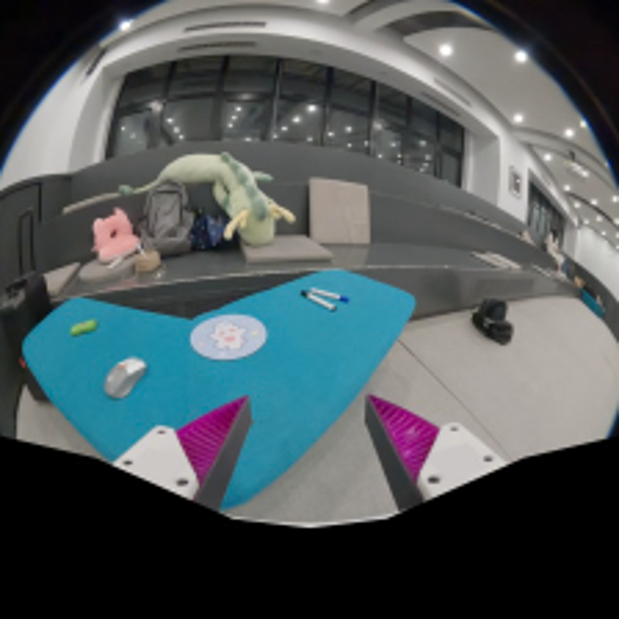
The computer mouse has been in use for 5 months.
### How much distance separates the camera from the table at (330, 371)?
52.0 centimeters from the camera.

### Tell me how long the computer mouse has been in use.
5 months

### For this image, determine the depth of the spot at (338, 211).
The spot at (338, 211) sits about 158.8 centimeters away.

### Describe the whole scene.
A gripper with magenta ribbed fingers faces a teal surface holding a computer mouse, a round patterned disc, two pens and a small green object. Behind it is grey tiered seating with a large green plush toy, a grey backpack, a pink item and cushions. Dark windows and ceiling lights are visible above.

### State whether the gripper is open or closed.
The gripper is open.

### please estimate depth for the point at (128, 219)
Approximately 110.2 centimeters.

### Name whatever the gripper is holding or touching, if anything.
Nothing

